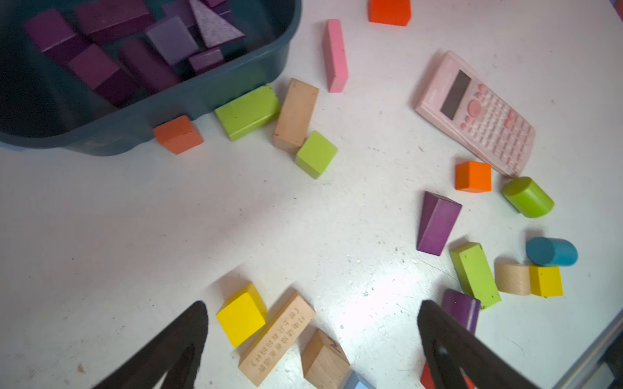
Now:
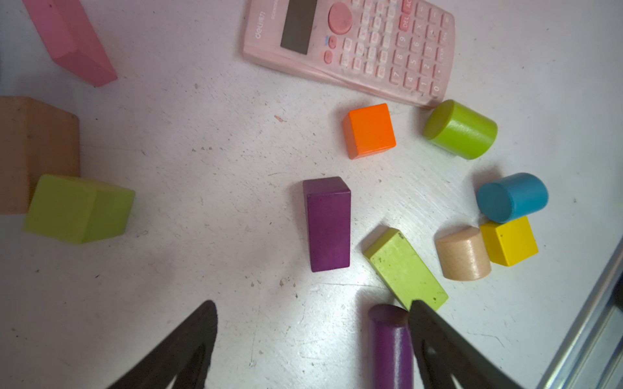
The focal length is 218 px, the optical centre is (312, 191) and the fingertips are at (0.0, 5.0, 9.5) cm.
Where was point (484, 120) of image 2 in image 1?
[547, 197]
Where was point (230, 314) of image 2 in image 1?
[361, 255]
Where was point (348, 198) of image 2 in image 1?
[458, 210]
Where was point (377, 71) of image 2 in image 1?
[487, 144]
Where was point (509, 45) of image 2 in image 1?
[564, 159]
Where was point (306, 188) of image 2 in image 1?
[426, 196]
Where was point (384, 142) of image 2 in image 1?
[484, 187]
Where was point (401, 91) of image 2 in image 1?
[497, 161]
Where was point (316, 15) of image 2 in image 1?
[462, 101]
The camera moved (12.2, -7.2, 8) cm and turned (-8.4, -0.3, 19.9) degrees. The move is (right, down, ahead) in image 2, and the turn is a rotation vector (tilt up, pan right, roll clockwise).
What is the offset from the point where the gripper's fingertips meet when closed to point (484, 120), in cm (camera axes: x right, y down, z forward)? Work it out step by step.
Same point in image 1: (547, 197)
Lens distortion: small
With the camera's turn undone = (547, 197) rotated by (8.4, 0.3, -19.9) degrees = (540, 81)
Shift in x = 540 - 484 = 56 px
Pixels from centre = 540 - 312 = 228 px
Depth = (focal length · move right - pixels from centre · move ahead) / shift = (218 · 12.2 - 228 · 8) / 56 = (2659.6 - 1824) / 56 = 835.6 / 56 = 14.9 cm
Right of the camera ≈ 11.8 cm
Down from the camera ≈ -4.6 cm
From the fingertips = (right, down, depth) - fingertips = (11.8, -4.6, 14.9) - (0.0, 5.0, 9.5) = (11.8, -9.6, 5.4) cm
Between the fingers? no
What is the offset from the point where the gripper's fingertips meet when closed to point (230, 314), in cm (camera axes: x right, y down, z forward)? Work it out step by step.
Same point in image 1: (361, 255)
Lens distortion: small
With the camera's turn undone = (361, 255) rotated by (8.4, 0.3, -19.9) degrees = (374, 202)
Shift in x = 374 - 230 = 144 px
Pixels from centre = 374 - 312 = 62 px
Depth = (focal length · move right - pixels from centre · move ahead) / shift = (218 · 12.2 - 62 · 8) / 144 = (2659.6 - 496) / 144 = 2163.6 / 144 = 15.0 cm
Right of the camera ≈ -5.7 cm
Down from the camera ≈ 8.0 cm
From the fingertips = (right, down, depth) - fingertips = (-5.7, 8.0, 15.0) - (0.0, 5.0, 9.5) = (-5.7, 3.0, 5.5) cm
Between the fingers? no
